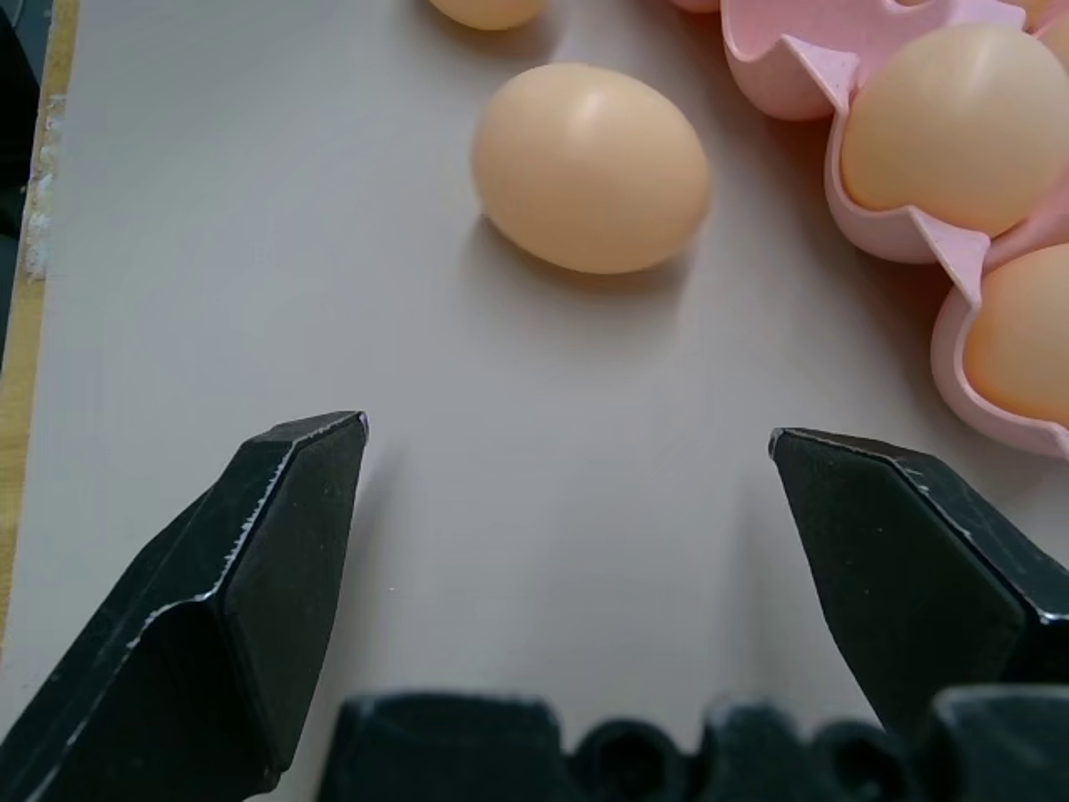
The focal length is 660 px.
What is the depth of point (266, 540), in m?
0.063
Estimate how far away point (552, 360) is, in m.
0.133
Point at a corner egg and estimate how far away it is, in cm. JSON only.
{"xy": [1019, 335], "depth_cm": 11.7}
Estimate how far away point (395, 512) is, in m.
0.114
